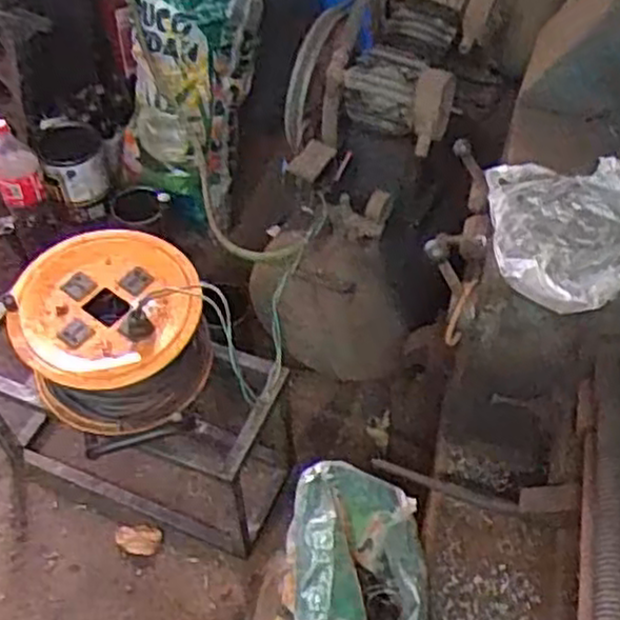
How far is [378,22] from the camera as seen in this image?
1.401 metres

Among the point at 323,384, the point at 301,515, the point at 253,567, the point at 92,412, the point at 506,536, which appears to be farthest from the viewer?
the point at 323,384

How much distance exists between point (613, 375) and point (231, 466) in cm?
60.5

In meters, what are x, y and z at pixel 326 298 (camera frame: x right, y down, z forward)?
(0.029, -0.019, 1.366)

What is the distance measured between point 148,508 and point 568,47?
1058 millimetres

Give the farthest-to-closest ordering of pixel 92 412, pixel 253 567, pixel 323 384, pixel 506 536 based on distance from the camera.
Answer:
1. pixel 323 384
2. pixel 253 567
3. pixel 92 412
4. pixel 506 536

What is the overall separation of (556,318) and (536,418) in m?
0.194

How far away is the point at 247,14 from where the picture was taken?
161.2cm

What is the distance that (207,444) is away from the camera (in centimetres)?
158.6

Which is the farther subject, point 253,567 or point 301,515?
point 253,567

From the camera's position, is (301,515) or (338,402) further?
(338,402)

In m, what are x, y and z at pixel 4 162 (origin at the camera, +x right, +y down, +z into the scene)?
(-0.655, -0.316, 1.767)

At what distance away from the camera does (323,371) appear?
5.151ft

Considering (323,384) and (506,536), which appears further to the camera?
(323,384)

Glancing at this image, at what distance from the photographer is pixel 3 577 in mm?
1458

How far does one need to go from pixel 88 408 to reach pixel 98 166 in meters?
0.754

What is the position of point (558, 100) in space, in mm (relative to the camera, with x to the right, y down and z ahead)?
(329, -277, 1069)

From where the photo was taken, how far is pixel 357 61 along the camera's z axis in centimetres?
119.3

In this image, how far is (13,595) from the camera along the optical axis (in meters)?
1.435

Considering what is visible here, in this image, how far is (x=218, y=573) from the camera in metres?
1.440

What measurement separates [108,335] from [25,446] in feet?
1.693

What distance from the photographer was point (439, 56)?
4.541 feet

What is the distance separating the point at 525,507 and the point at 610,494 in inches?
4.53
